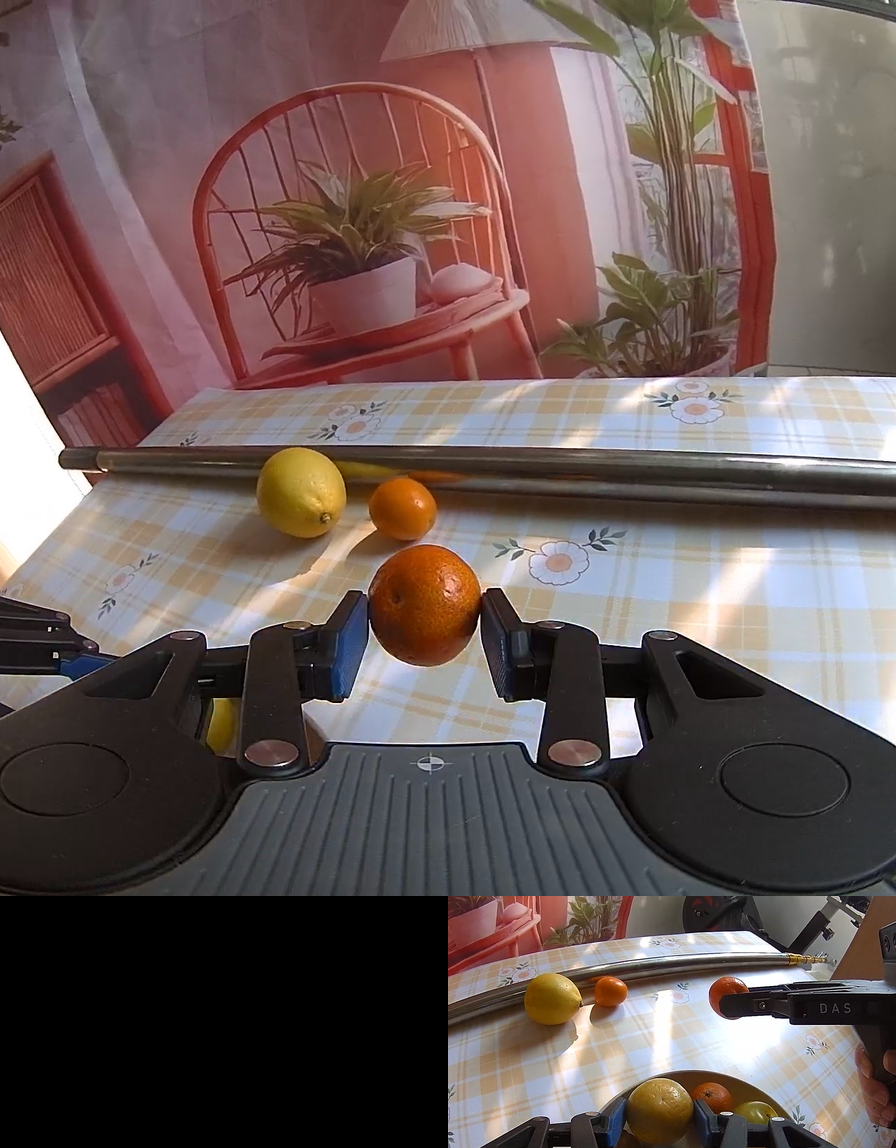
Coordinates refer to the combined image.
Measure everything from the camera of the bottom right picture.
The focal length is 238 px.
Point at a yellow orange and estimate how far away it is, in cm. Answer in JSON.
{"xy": [659, 1111], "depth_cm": 12.5}
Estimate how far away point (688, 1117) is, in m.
0.130
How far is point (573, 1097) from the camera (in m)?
0.197
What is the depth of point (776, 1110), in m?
0.192
